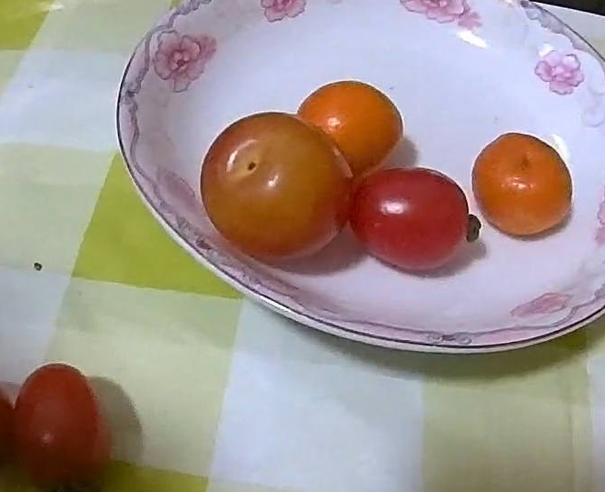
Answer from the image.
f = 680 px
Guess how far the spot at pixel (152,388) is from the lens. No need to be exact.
That's 7 in.

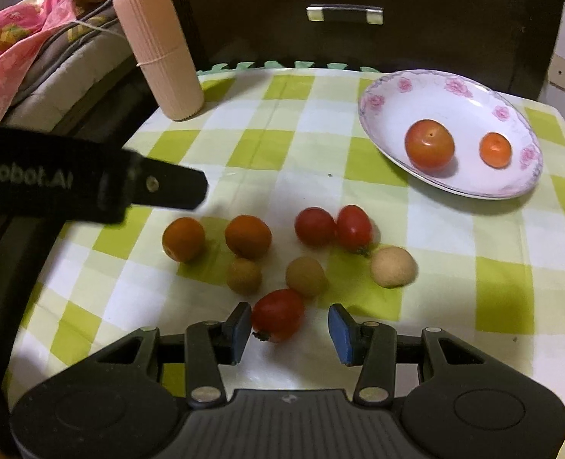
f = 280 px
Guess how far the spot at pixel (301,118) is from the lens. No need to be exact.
That's 11 in.

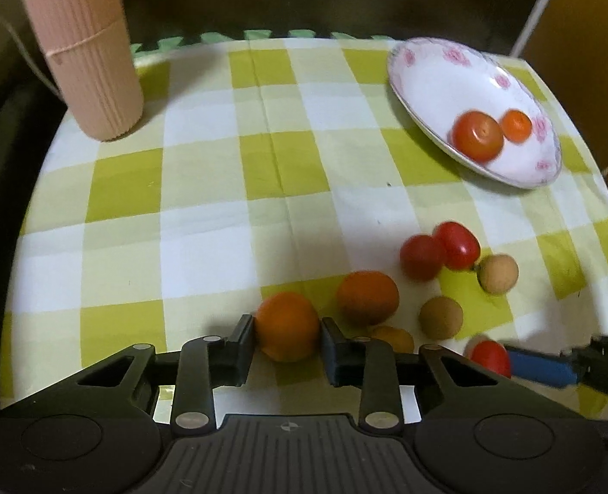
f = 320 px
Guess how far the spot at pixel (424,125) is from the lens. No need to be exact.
That's 8 in.

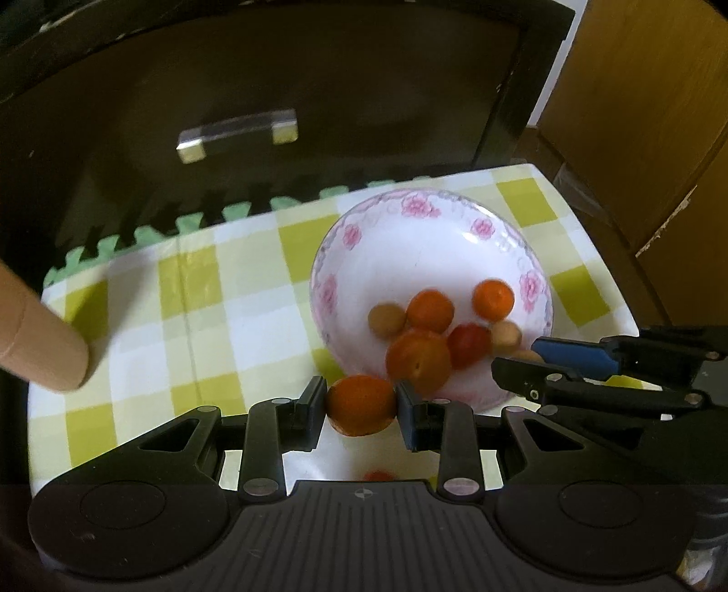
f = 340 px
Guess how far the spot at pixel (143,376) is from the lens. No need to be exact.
That's 9 in.

